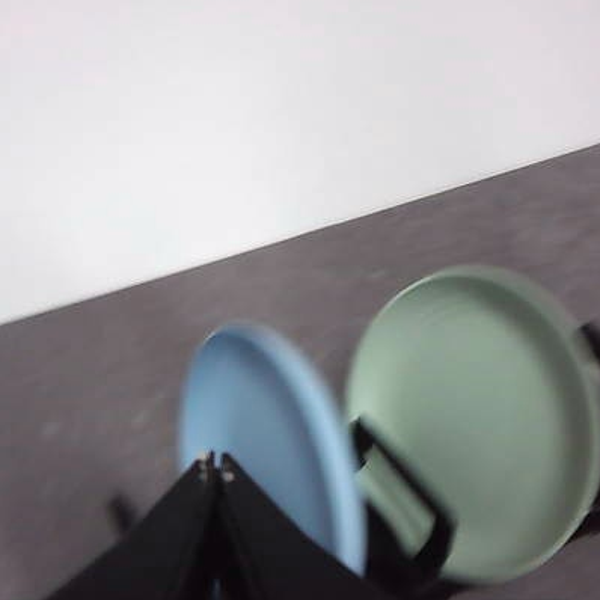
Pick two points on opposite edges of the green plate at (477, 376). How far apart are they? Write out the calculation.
Real size ≈ 19.2 cm
Edges: (412, 285), (565, 541)
Size in the image = sqrt((565 - 412)^2 + (541 - 285)^2) = 298 px
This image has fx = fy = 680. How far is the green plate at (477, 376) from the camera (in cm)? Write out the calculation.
Depth = focal length * real size / size in the image = 680 * 19.2 / 298 = 43.8 cm
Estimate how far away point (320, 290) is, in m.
0.74
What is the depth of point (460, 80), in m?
0.83
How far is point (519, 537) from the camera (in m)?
0.43
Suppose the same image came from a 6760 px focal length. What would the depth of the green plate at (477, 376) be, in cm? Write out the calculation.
Depth = focal length * real size / size in the image = 6760 * 19.2 / 298 = 435.5 cm
